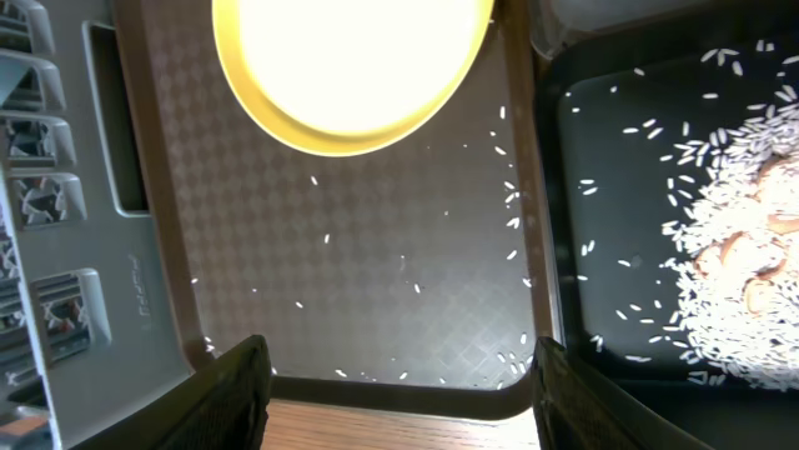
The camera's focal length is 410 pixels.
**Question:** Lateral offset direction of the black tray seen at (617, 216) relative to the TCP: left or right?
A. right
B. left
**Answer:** A

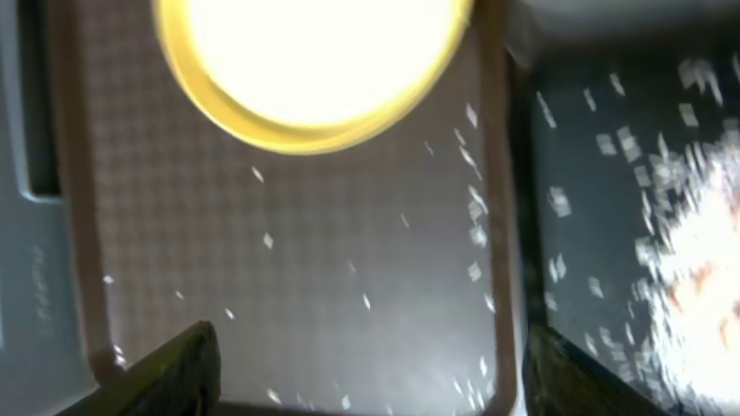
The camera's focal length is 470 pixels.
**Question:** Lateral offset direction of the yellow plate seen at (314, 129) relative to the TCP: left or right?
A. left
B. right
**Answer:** A

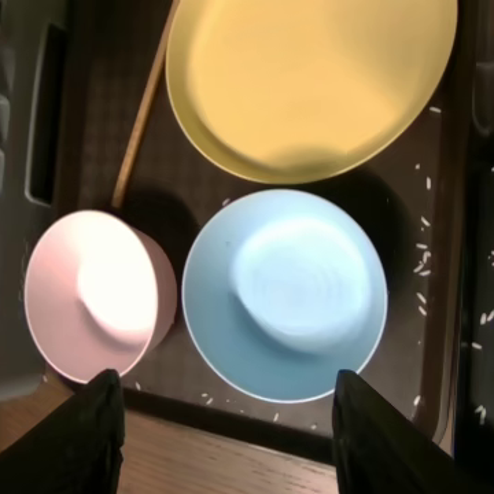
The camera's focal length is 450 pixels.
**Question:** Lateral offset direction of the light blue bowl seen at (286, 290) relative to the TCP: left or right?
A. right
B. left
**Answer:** A

